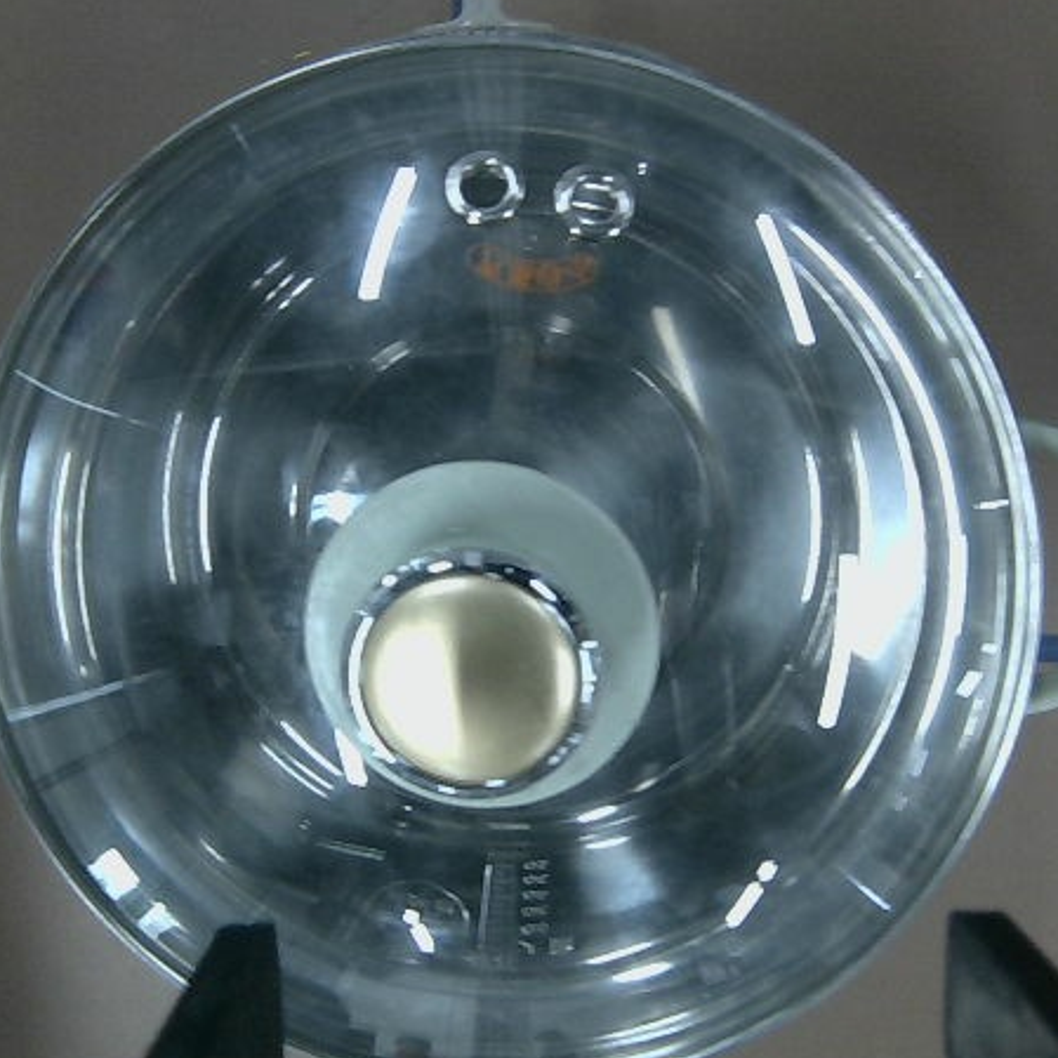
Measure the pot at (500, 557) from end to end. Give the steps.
Actual span ≈ 23.8 cm
Opposite edges: (93, 214), (906, 913)
Apparent span = √((906 − 93)² + (913 − 214)²) = 1072 px
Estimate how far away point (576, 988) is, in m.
0.26
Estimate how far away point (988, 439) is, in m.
0.24
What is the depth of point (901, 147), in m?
0.35
